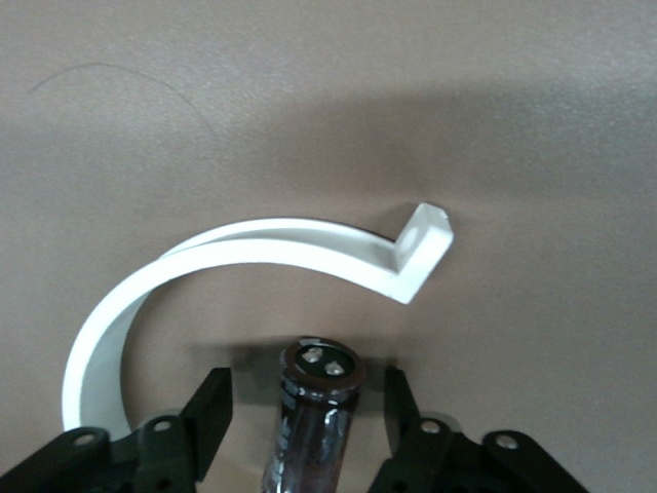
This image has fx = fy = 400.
Euclidean the electrolytic capacitor near column 314, row 416–the white curved strip near column 256, row 252:
57mm
the electrolytic capacitor near column 314, row 416 camera depth:
128mm
proximity winner the white curved strip near column 256, row 252 vs the spot at pixel column 152, row 352:
The white curved strip near column 256, row 252
